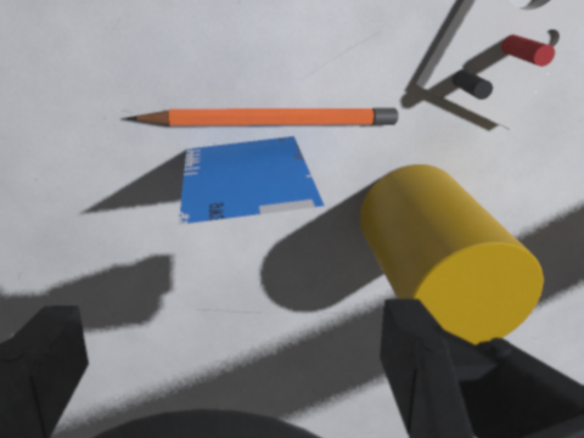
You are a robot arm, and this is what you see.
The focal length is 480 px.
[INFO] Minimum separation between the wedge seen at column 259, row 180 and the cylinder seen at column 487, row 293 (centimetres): 3.9
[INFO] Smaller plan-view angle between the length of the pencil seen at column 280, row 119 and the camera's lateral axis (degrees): 3
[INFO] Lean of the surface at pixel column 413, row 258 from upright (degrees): 0
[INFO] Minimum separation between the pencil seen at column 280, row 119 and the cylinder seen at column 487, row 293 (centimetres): 2.4
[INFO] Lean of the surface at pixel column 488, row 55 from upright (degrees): 90
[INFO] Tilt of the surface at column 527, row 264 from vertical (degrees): 89
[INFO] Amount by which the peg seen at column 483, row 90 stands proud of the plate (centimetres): 1.9
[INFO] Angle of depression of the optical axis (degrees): 59
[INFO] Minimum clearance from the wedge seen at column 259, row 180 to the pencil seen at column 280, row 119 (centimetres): 0.6
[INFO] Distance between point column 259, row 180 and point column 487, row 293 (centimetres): 9.5
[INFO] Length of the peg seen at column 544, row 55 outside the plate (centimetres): 2.3
